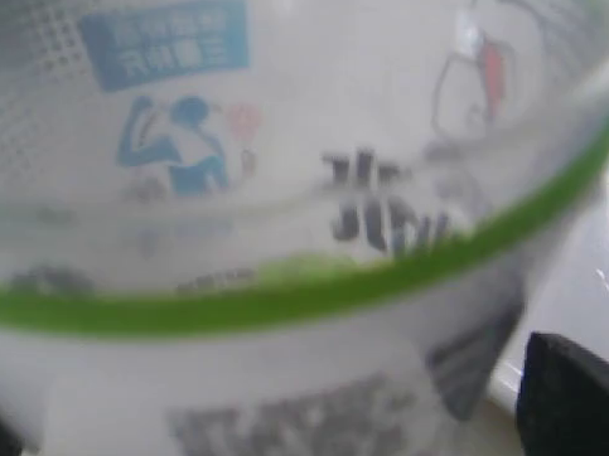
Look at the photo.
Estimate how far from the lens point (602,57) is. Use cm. I'd estimate 33.5 centimetres.
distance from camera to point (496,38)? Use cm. Close to 34.1 centimetres.
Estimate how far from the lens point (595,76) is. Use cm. Estimated at 32.1 centimetres.
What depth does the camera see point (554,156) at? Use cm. 26.9 centimetres from the camera.
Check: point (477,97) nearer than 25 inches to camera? Yes.
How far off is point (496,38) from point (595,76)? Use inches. About 2.1 inches.
